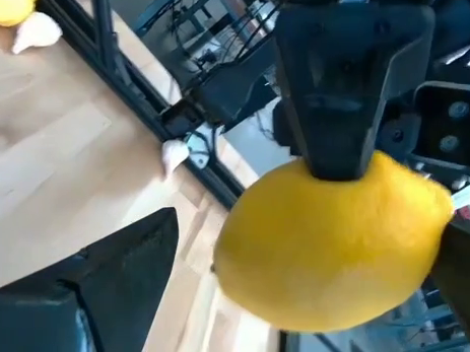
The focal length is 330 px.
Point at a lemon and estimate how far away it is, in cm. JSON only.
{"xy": [326, 247], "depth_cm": 8.7}
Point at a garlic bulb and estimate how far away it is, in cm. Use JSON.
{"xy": [40, 32], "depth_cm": 41.7}
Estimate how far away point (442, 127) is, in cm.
16.9
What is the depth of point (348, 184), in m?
0.09
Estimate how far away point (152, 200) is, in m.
0.48
